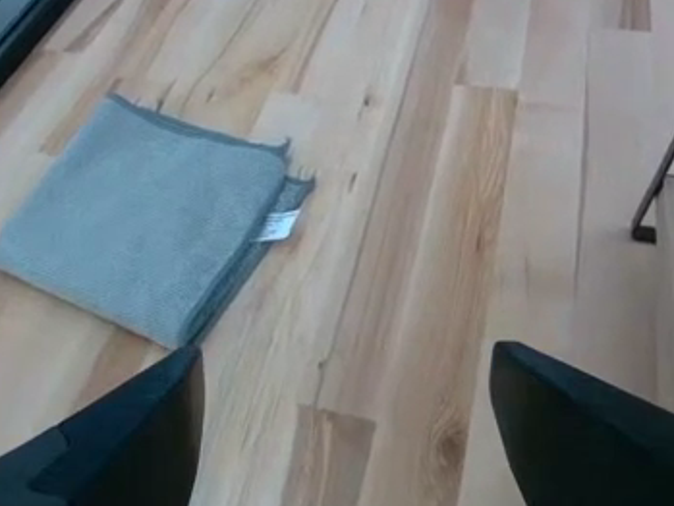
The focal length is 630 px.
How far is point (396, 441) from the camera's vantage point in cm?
31.1

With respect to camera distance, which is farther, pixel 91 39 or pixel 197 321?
pixel 91 39

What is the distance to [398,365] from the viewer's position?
0.335 m

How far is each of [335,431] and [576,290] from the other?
0.513 ft

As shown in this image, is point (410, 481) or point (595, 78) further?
point (595, 78)

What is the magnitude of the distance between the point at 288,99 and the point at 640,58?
258 millimetres

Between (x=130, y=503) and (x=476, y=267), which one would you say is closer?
(x=130, y=503)

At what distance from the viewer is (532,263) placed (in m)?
0.371

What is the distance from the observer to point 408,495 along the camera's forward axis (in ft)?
0.968

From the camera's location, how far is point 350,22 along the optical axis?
0.525 meters

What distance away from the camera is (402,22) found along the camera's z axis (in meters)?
0.519

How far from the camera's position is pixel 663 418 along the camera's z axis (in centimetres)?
7.9

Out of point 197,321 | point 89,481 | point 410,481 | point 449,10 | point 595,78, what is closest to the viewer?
point 89,481

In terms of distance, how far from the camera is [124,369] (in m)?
0.341

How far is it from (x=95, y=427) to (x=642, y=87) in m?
0.473

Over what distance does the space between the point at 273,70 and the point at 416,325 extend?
25.2 centimetres

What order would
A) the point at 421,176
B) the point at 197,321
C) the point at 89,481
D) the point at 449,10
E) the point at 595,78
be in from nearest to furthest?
the point at 89,481
the point at 197,321
the point at 421,176
the point at 595,78
the point at 449,10

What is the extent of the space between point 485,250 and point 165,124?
0.781 ft

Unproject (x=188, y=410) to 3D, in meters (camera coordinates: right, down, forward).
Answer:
(-0.022, 0.023, 0.091)

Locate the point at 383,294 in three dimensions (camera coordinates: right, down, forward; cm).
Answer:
(2.6, 2.4, 36.3)

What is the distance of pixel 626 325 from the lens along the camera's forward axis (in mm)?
343

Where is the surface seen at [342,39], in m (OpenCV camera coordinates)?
(0.004, -0.173, 0.512)

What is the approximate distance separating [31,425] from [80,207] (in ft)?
0.459
